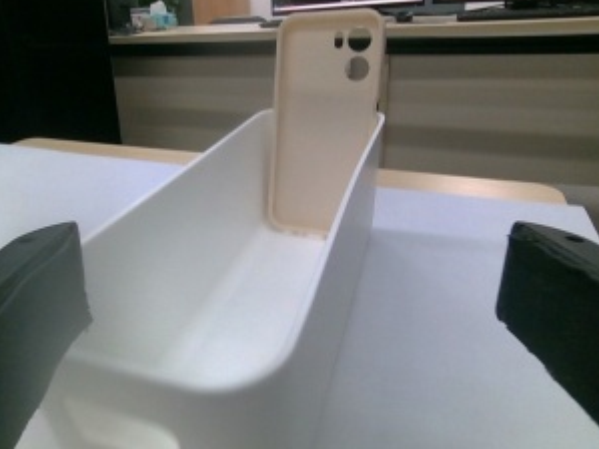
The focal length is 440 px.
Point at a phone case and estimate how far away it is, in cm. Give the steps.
Pixel: (325, 119)
Endpoints: (315, 231), (333, 13)
Apparent size = sqrt((333 - 315)**2 + (231 - 13)**2) = 219 px
True size ~ 16.6 cm
Depth = focal length * true size / apparent size = 440 * 16.6 / 219 = 33.4 cm
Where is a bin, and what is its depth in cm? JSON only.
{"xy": [229, 299], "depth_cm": 29.3}
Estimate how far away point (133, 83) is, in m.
1.784
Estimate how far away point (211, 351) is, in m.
0.253
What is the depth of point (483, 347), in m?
0.243
